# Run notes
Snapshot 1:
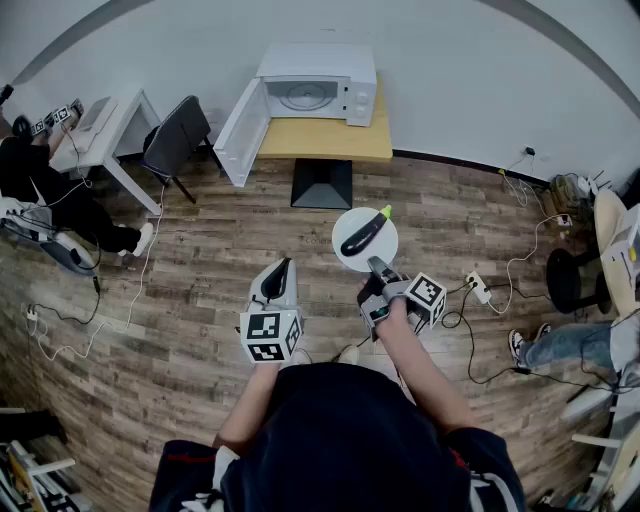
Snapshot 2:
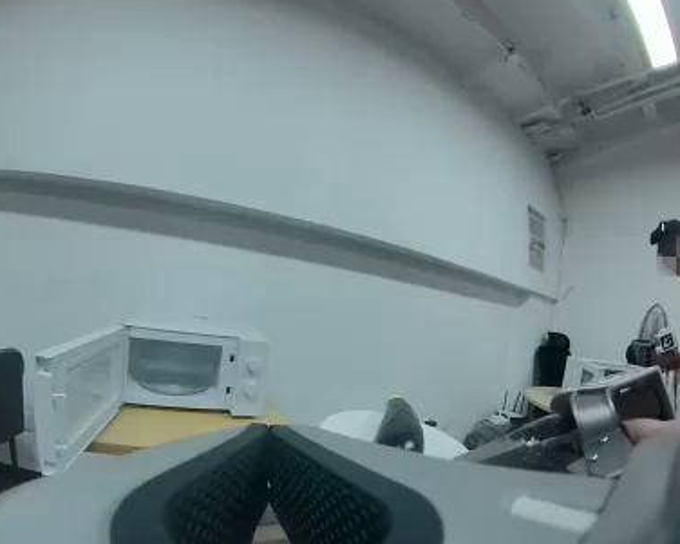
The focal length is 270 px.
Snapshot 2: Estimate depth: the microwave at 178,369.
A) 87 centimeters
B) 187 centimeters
A) 87 centimeters

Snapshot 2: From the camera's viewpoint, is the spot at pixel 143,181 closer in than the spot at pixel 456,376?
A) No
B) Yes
B) Yes

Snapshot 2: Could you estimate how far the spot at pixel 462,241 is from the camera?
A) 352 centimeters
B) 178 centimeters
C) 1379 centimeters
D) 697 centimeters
B) 178 centimeters

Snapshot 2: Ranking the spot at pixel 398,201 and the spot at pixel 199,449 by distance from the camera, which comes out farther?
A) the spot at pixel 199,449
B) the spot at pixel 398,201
B) the spot at pixel 398,201

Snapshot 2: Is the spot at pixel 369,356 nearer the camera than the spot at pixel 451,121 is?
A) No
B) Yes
B) Yes

